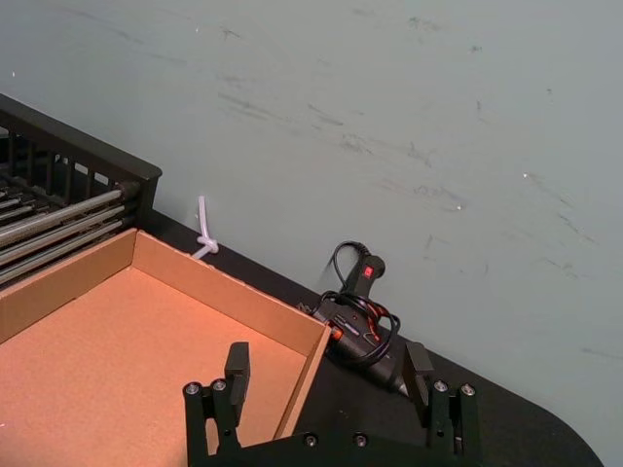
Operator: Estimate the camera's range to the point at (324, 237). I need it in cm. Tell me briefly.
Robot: Approximately 43 centimetres.
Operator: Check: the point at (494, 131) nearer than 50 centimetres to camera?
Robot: yes
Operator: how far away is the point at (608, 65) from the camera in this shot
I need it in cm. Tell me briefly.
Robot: It's 30 centimetres away.
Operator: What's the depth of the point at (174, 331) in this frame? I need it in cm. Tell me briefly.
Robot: Roughly 32 centimetres.
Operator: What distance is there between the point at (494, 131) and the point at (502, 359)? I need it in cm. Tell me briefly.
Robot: Somewhere around 25 centimetres.
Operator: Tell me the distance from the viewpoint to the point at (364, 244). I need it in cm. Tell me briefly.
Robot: The camera is 42 centimetres from the point at (364, 244).
